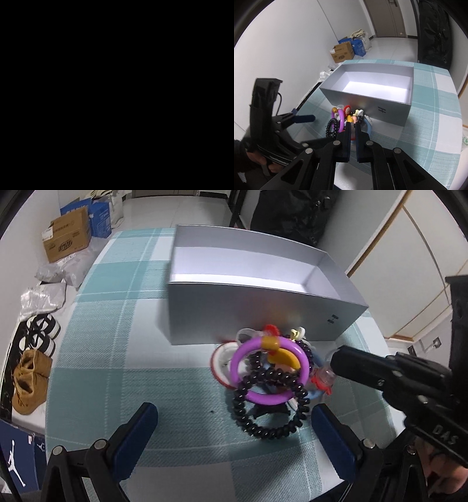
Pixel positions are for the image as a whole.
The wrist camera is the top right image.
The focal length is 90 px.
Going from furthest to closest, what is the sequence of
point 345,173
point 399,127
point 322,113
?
point 322,113 > point 399,127 > point 345,173

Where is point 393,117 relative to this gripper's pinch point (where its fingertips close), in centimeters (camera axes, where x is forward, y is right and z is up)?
(0.2, 6.2, 1.2)

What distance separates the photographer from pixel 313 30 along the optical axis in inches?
31.39

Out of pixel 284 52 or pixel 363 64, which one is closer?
pixel 363 64

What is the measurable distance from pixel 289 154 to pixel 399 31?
2601 millimetres

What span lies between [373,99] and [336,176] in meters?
0.14

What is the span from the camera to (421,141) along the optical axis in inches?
4.20

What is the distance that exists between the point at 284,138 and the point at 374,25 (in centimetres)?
269.5

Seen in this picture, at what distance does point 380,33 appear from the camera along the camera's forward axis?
1.83 m

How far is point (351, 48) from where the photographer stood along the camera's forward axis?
1.06 metres

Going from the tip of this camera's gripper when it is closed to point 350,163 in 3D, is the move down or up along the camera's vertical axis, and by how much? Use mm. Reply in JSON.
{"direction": "down", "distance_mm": 68}

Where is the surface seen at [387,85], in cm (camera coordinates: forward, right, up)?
(20.7, 8.4, 3.9)

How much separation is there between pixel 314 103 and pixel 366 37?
1.51 m

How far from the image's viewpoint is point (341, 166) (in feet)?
0.41

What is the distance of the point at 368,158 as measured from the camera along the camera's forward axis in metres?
0.06

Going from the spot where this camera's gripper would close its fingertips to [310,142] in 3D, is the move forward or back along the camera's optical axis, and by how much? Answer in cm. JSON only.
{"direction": "back", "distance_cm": 2.6}

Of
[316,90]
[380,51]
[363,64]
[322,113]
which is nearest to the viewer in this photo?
[363,64]

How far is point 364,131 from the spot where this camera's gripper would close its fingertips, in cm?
4.0

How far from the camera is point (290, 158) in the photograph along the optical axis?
7.7 centimetres

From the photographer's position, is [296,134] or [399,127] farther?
[296,134]

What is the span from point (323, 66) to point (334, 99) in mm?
1099

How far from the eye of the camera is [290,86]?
0.83 metres

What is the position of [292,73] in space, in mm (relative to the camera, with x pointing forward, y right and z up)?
(801, -675, 315)

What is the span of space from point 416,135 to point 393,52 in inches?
56.81

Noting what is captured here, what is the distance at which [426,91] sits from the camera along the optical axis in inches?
6.26

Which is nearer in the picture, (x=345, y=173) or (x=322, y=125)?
(x=345, y=173)

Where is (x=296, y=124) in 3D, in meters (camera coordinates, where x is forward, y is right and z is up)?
(0.230, -0.172, -0.069)
